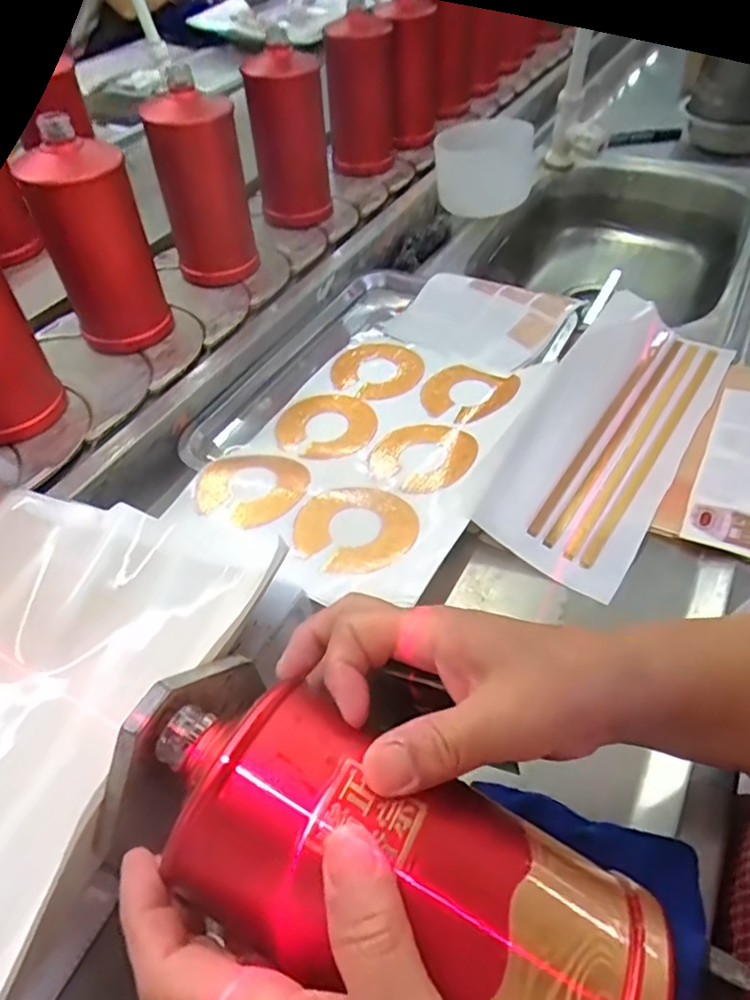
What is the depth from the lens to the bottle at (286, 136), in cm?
71.4
